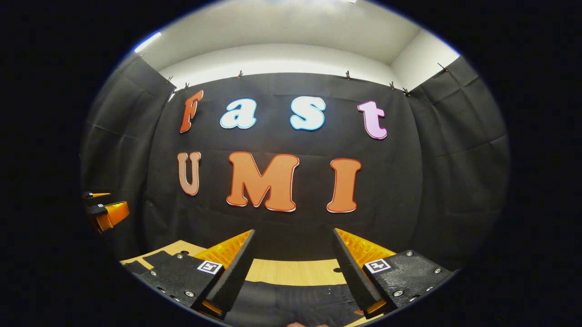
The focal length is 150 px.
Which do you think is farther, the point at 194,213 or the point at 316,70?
the point at 316,70

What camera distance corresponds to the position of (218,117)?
700mm

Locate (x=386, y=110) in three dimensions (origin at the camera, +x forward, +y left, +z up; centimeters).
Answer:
(77.5, -65.0, 44.2)

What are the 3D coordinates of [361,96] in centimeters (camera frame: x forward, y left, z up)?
(78.2, -46.3, 53.3)

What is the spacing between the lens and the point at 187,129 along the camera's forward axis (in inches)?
27.42

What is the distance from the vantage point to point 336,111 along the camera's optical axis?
0.74m

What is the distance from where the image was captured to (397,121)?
76.3cm

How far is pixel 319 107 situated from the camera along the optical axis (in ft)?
2.44

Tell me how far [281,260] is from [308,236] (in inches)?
9.47

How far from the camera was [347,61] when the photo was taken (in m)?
0.92

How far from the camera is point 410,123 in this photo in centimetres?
73.8

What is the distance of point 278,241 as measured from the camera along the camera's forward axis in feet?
2.11

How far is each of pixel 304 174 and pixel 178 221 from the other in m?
0.85

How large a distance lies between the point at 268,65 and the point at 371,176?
3.692 feet

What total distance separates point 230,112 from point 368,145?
0.79 m

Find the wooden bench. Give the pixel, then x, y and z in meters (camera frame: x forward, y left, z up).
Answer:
[291,271], at (0.561, 0.002, -0.607)

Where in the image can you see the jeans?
[291, 302]

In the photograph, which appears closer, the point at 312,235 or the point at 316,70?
the point at 312,235
